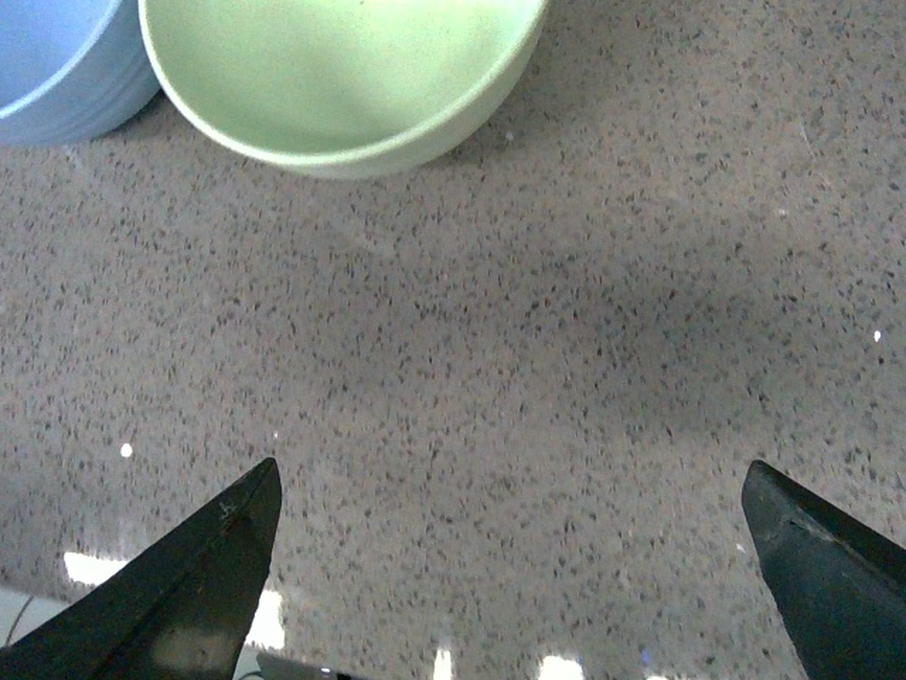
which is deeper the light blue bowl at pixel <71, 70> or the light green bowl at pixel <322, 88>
light green bowl
